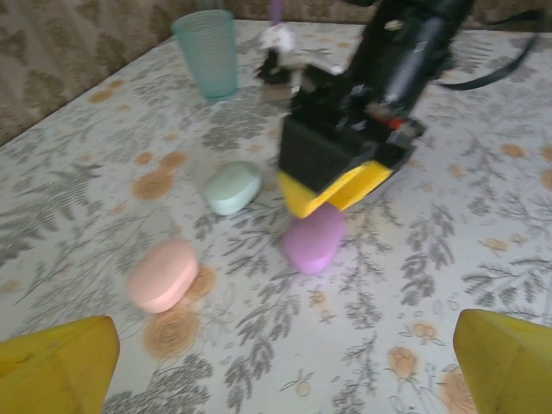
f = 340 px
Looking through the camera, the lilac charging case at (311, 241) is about 260 mm away.
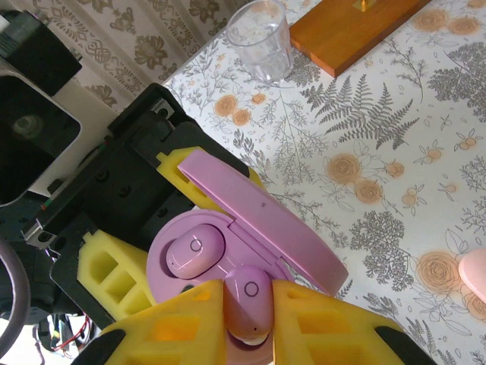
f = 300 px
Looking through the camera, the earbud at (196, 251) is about 100 mm away.
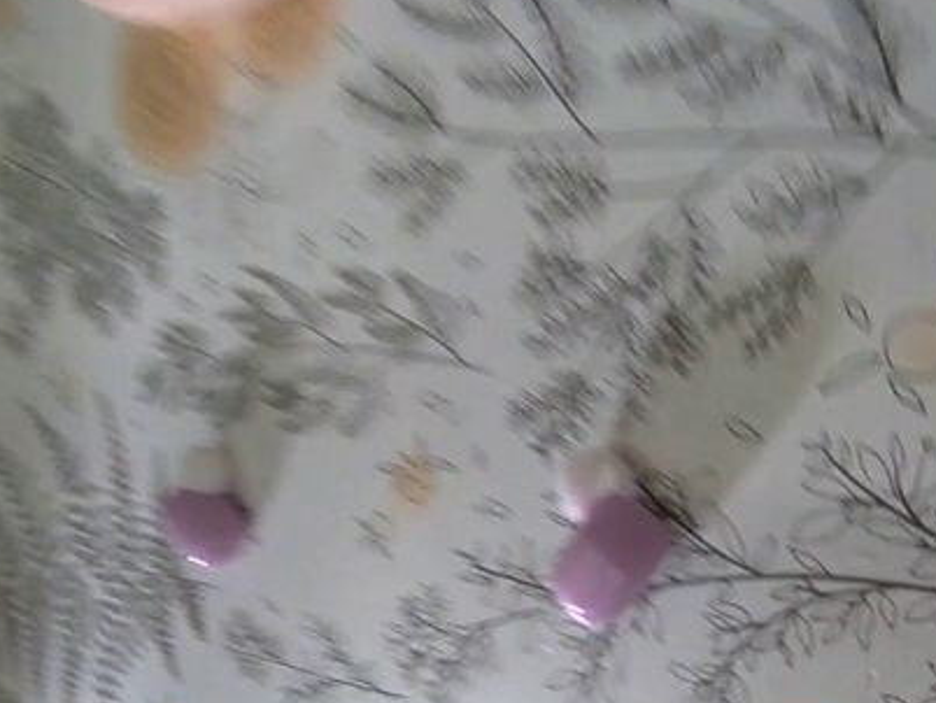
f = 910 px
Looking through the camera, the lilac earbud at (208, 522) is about 203 mm away.
